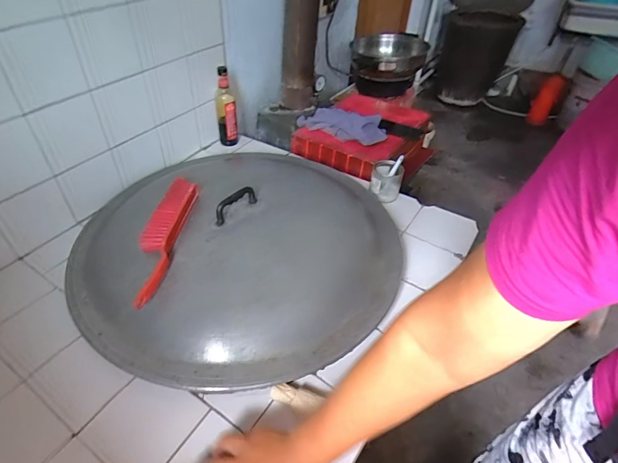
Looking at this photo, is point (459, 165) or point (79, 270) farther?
point (459, 165)

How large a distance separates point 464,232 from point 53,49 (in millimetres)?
995

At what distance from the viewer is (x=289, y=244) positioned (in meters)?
0.769

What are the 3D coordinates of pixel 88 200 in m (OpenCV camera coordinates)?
(-0.553, -0.078, 0.904)

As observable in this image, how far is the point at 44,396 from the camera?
587 mm

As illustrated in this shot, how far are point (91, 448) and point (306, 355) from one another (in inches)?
14.02

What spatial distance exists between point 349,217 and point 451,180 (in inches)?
53.89

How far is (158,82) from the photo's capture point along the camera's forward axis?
976 mm

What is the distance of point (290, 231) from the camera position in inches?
31.39

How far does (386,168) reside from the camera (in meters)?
1.034

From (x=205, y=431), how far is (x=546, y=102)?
272.0 cm

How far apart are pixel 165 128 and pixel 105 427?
29.66 inches

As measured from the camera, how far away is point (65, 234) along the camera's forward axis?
0.881 metres

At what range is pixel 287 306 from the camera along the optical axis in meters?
0.668

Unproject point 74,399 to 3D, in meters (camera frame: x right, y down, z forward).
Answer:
(-0.384, 0.275, 0.588)

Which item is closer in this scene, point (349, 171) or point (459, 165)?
point (349, 171)

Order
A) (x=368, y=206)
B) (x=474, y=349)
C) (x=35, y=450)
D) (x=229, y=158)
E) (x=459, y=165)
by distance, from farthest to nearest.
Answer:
1. (x=459, y=165)
2. (x=229, y=158)
3. (x=368, y=206)
4. (x=35, y=450)
5. (x=474, y=349)

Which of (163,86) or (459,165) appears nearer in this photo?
(163,86)

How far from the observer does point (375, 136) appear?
1.160 m

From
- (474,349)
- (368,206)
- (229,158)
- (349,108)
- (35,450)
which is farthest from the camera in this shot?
(349,108)

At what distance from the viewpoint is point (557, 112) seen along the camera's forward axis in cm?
243.5

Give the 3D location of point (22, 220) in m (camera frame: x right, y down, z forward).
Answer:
(-0.639, -0.024, 0.791)

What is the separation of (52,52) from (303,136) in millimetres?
680
